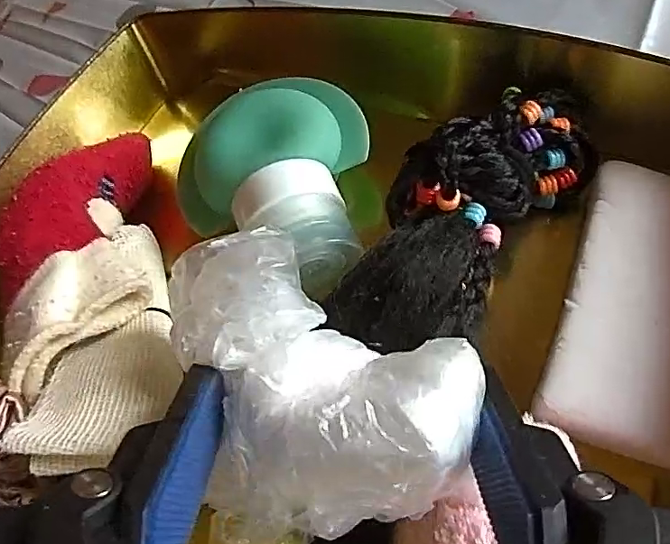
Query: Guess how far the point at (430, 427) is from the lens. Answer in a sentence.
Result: The point at (430, 427) has a depth from the camera of 3.7 in.
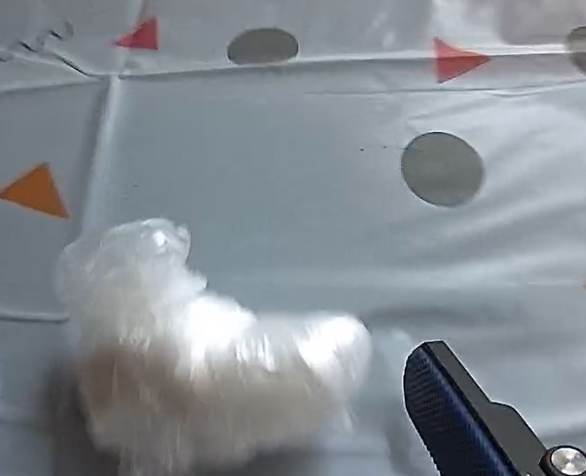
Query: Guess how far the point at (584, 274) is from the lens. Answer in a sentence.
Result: The point at (584, 274) has a depth from the camera of 6.6 in.
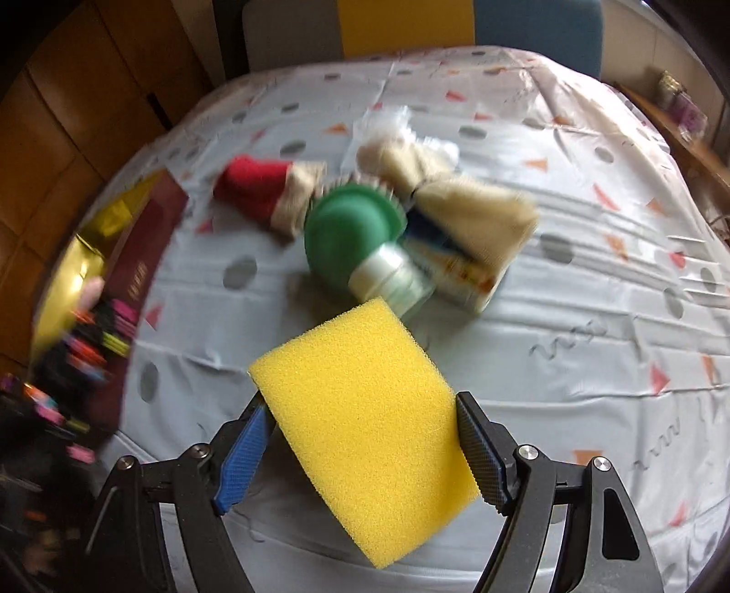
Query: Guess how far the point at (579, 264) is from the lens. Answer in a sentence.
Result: The point at (579, 264) has a depth from the camera of 6.3 in.
